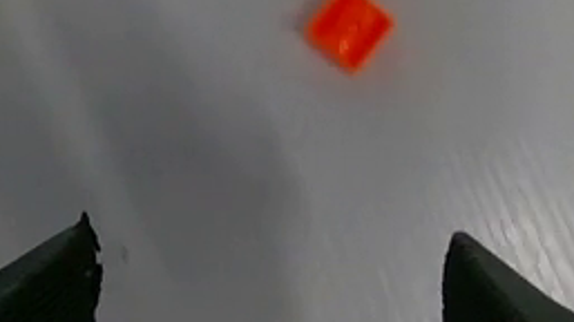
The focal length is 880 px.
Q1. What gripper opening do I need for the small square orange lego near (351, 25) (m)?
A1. Around 0.016 m.

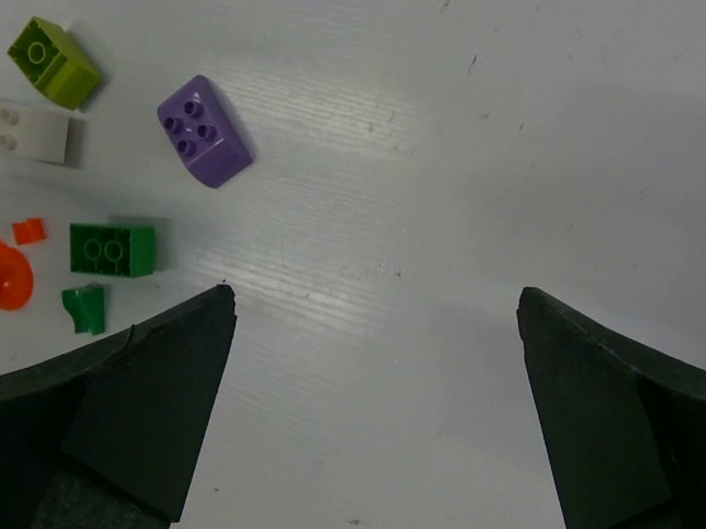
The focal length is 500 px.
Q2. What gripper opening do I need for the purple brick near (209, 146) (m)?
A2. Around 0.036 m.

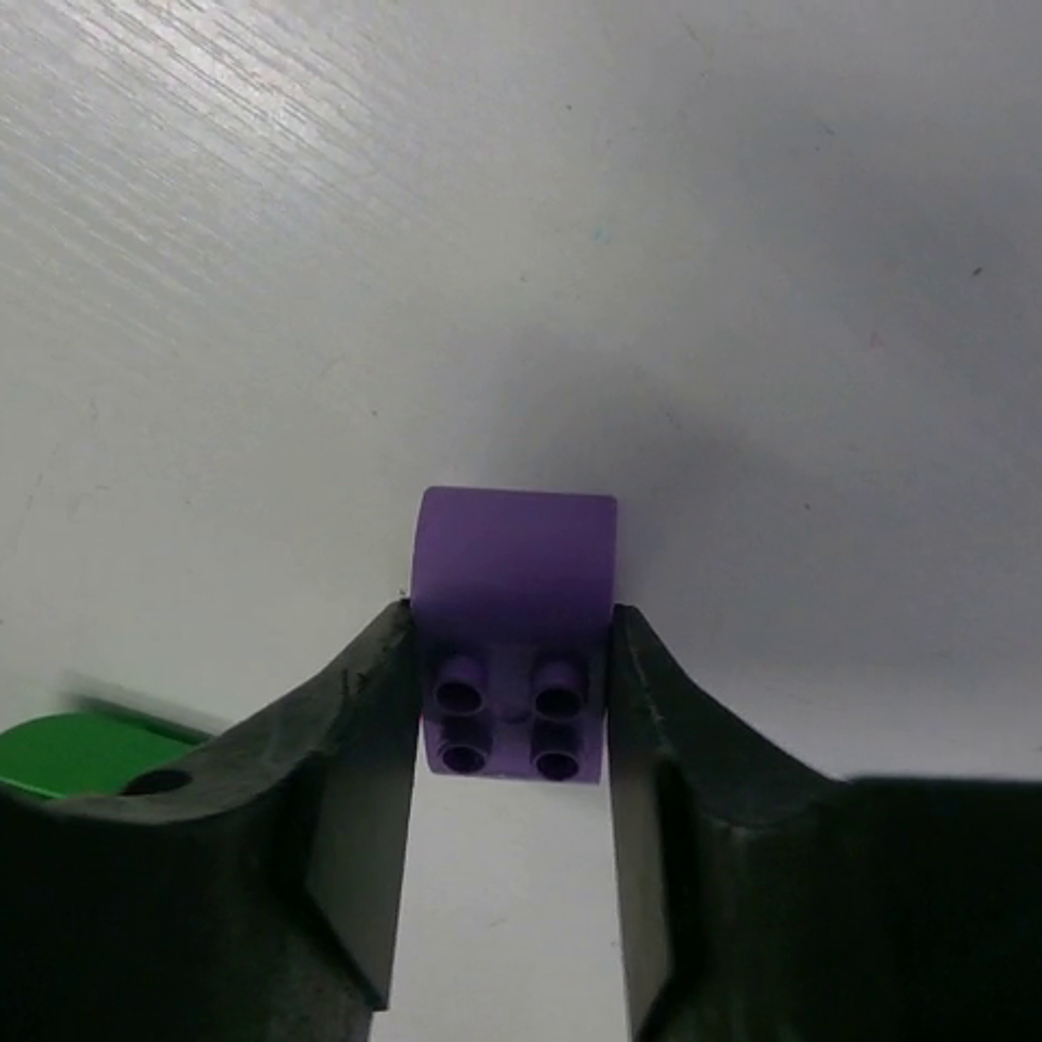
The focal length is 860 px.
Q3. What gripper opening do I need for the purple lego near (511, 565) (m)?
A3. Around 0.028 m.

